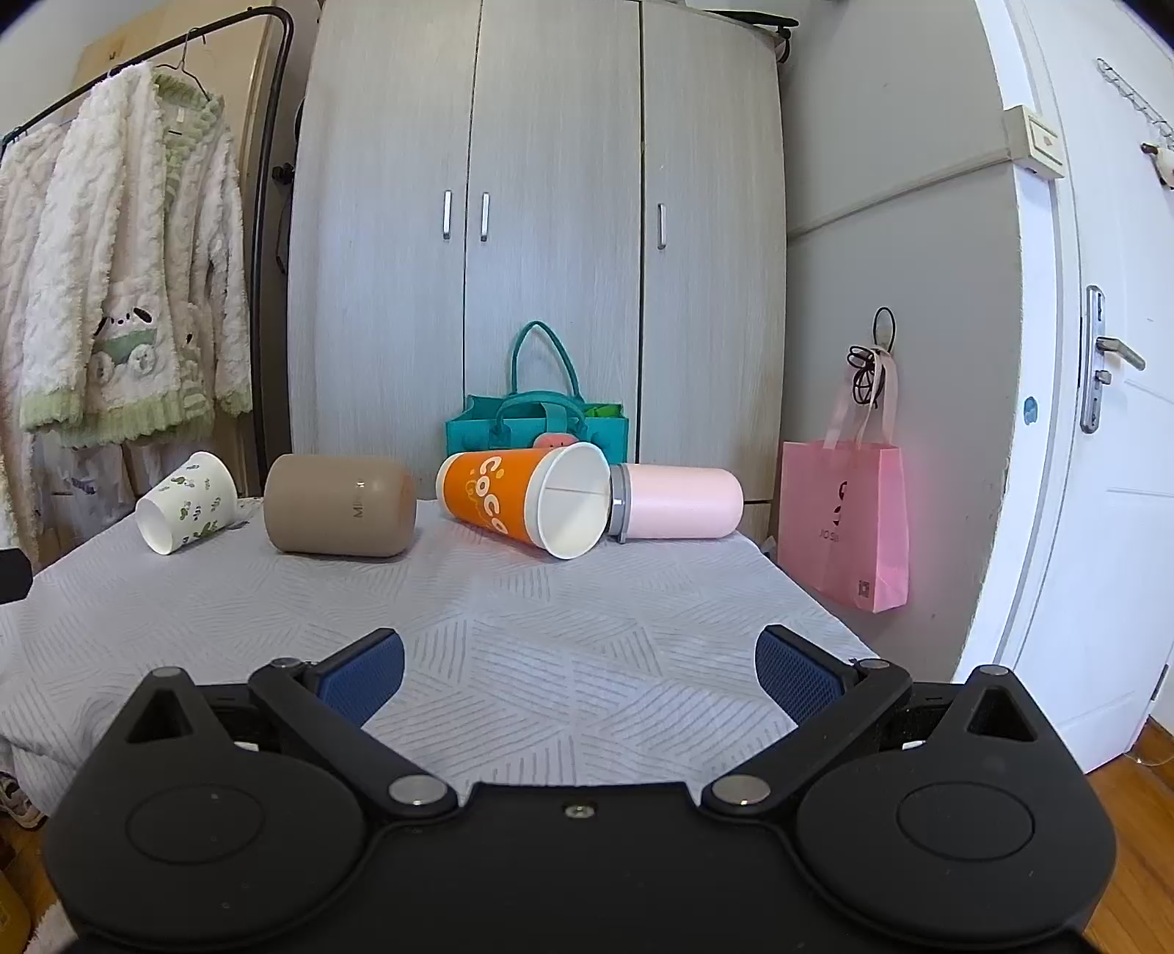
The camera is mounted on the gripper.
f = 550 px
the pink tumbler - width (cm): 6
3D distance between the teal bag at 511,422 and the pink tumbler at 654,501 (cm): 48
lens-to-grey striped cloth distance (cm): 26
